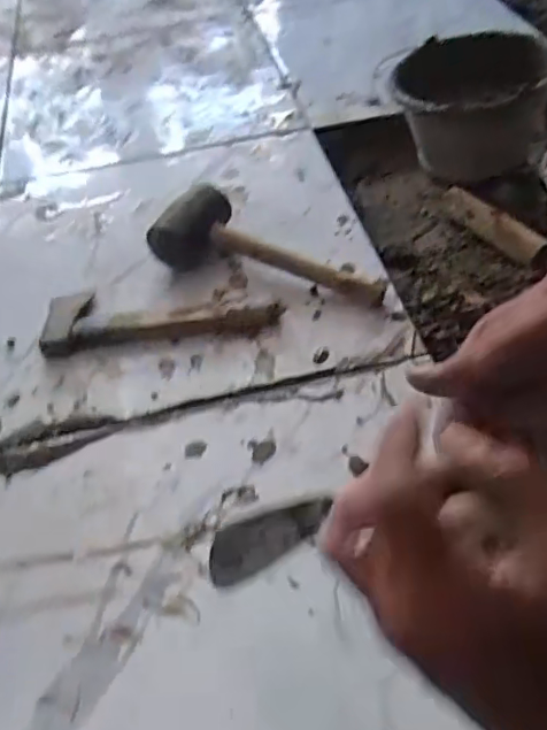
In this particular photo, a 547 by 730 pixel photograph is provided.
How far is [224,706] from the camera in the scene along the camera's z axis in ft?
1.652

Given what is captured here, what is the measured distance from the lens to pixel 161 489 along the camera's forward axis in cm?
62.7

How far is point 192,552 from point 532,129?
2.479ft

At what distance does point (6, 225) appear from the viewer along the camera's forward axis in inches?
35.20

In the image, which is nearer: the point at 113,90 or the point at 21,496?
the point at 21,496

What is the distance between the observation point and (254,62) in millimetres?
1246

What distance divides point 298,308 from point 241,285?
0.254ft

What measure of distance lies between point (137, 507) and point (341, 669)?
0.763ft

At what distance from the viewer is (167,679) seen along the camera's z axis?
0.518 meters

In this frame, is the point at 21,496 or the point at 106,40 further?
the point at 106,40

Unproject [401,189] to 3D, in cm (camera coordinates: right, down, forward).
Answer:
(19.9, -27.3, 99.1)

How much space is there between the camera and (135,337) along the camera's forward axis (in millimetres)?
742

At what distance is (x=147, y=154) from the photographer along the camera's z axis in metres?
1.015

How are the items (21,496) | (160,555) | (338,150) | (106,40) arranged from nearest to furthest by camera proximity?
(160,555) → (21,496) → (338,150) → (106,40)

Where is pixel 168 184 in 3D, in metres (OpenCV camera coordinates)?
(-0.172, -0.296, 1.048)

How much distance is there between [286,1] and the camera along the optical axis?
1.382 meters

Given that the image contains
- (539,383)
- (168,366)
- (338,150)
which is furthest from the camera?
(338,150)

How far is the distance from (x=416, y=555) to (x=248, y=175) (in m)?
0.840

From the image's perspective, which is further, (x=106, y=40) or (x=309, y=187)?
(x=106, y=40)

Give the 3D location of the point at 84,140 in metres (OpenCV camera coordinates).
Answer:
(-0.314, -0.372, 1.058)

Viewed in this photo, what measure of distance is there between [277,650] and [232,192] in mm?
627

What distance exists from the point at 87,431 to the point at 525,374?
0.461 meters

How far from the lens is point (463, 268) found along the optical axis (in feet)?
2.781
